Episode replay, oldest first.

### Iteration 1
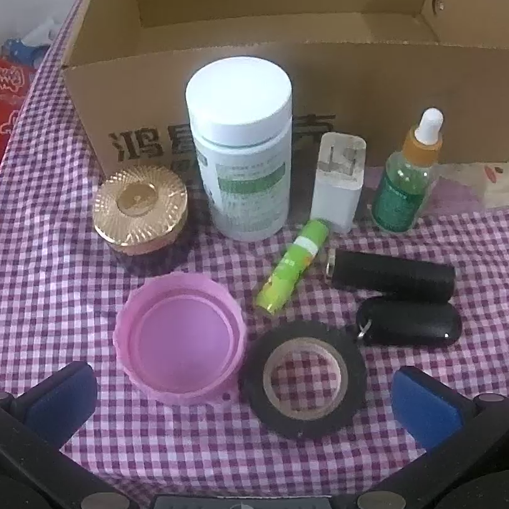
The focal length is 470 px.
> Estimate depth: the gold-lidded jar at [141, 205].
0.283 m

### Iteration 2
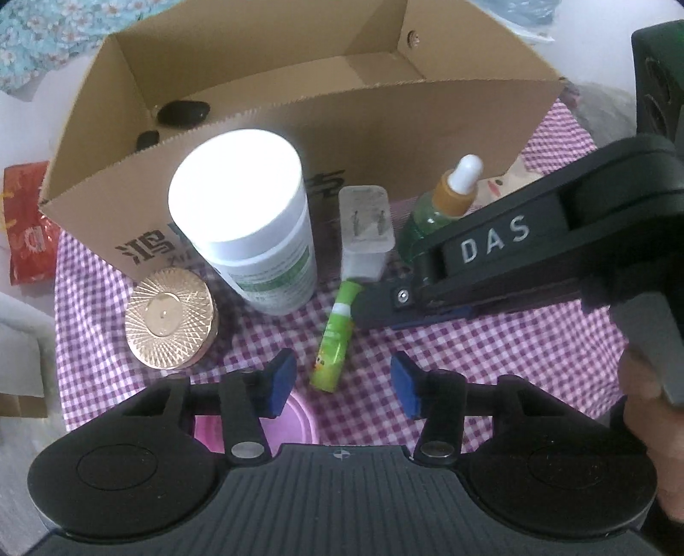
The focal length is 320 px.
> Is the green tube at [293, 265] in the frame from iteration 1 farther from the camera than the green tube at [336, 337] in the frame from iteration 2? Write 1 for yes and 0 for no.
1
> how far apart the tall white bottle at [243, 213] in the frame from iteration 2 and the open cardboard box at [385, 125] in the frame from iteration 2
0.089 m
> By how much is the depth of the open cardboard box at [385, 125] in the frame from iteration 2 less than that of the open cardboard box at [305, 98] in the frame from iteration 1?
0.138 m
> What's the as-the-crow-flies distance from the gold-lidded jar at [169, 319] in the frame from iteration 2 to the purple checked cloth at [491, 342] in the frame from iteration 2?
0.195 m
